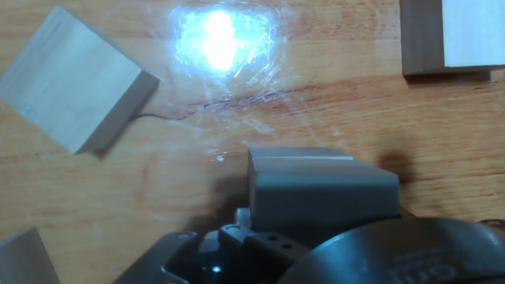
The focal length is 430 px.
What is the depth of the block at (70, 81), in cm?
24.9
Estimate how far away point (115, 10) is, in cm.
29.6
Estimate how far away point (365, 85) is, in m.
0.30
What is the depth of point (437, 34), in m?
0.25
